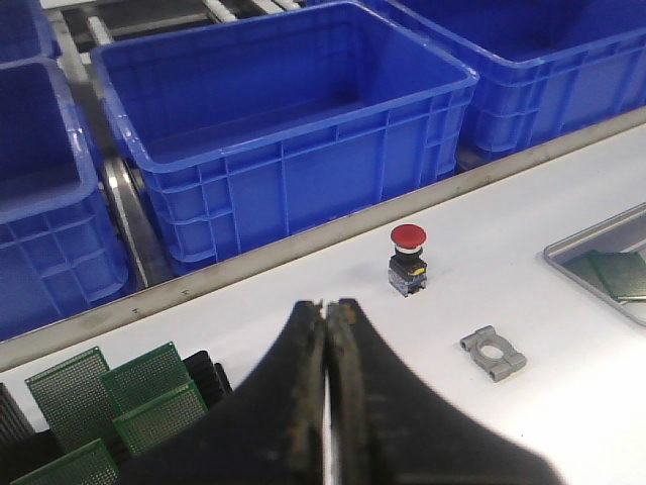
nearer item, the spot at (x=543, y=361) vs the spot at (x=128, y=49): The spot at (x=543, y=361)
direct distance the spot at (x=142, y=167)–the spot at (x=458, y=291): 36.7 centimeters
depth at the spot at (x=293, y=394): 7.8 centimeters
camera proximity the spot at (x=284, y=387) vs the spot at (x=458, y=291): The spot at (x=284, y=387)
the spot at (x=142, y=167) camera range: 48.4 centimeters
